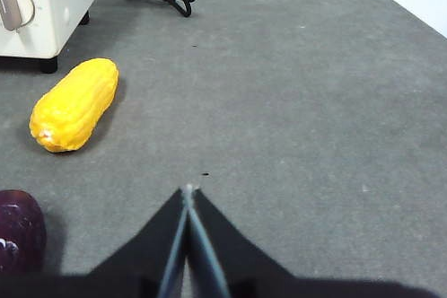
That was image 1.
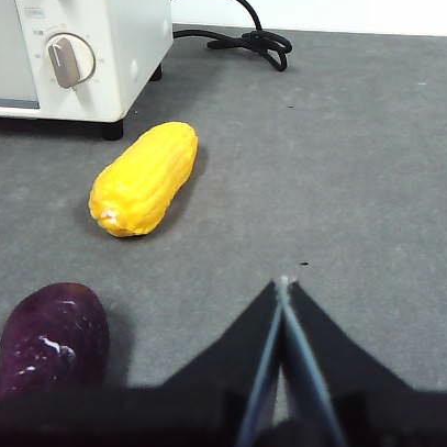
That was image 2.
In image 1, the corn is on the left.
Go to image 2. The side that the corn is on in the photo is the left.
